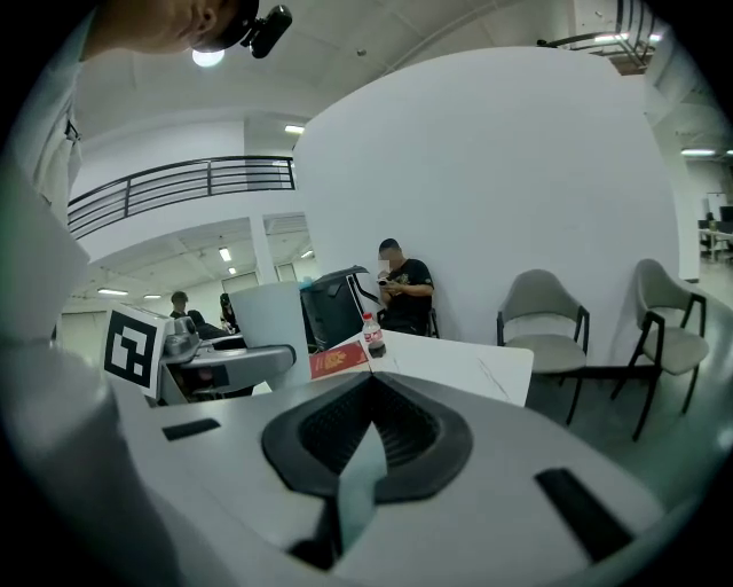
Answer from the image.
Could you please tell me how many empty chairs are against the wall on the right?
Two chairs
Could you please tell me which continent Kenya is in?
Africa
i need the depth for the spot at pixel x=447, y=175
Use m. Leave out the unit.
1.05
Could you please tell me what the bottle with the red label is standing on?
The white table
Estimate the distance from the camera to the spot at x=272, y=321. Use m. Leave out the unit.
0.15
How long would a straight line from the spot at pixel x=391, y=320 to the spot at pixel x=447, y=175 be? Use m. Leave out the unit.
1.14
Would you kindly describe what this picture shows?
A fisheye view from a gripper shows a bright indoor space with a white table, a curved white wall, grey chairs and a few people in the background.
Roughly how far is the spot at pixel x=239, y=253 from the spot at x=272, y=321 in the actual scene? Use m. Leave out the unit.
5.49
